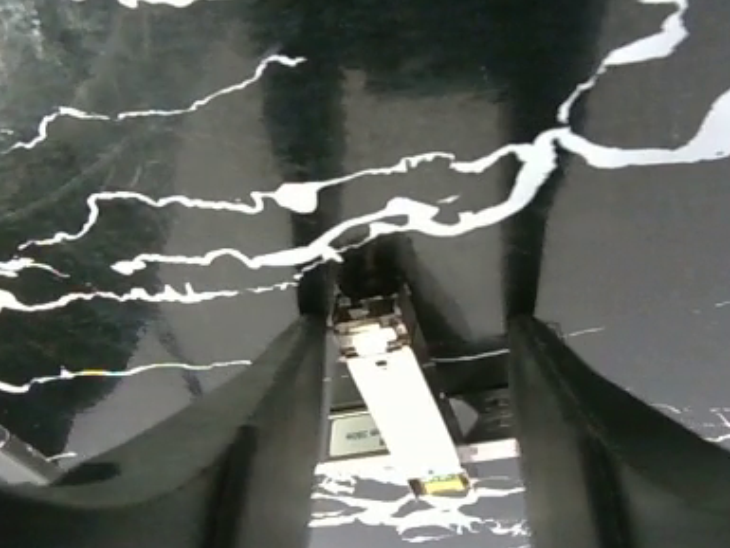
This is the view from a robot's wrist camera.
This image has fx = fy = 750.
Input: How far is the spot at [448, 12] from me, looking through this camera? Use a full sentence.
Output: Along the camera's viewing axis, the spot at [448, 12] is 93 millimetres out.
Input: what is distance of the spot at [116, 402] to the camera
Use a full sentence.
Output: The depth of the spot at [116, 402] is 182 millimetres.
Input: What's the range from the camera to the spot at [493, 164]? Use a full sentence.
Output: By my estimate, the spot at [493, 164] is 113 millimetres from the camera.
Input: So how far away from us is the spot at [509, 184] in this picture? Use a full sentence.
Output: The spot at [509, 184] lies at roughly 117 millimetres from the camera.
Input: I want to know how far the spot at [419, 243] is from the camera. Use a full sentence.
Output: In camera coordinates, the spot at [419, 243] has a depth of 130 millimetres.
Input: How far is it from the spot at [493, 164] over to the spot at [304, 220]? Use a full sentence.
Output: The straight-line distance between the spot at [493, 164] and the spot at [304, 220] is 34 millimetres.
Input: What's the length of the vector from the spot at [448, 12] to the spot at [33, 110]? Use a full sentence.
Output: Measured in 3D, the distance from the spot at [448, 12] to the spot at [33, 110] is 62 millimetres.
Input: Tell me the distance from the viewpoint to the spot at [33, 110]. Use a full sentence.
Output: Seen from the camera, the spot at [33, 110] lies at a depth of 111 millimetres.
